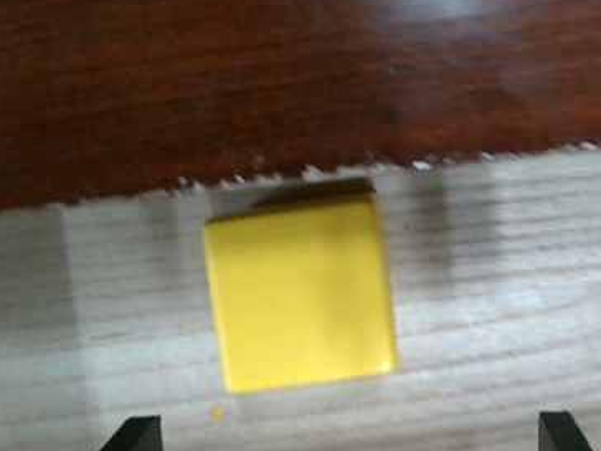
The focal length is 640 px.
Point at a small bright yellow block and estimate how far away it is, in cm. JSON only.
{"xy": [301, 294], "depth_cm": 17.8}
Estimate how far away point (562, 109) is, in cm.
13.9
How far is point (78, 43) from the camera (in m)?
0.14
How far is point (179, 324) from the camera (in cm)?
22.6
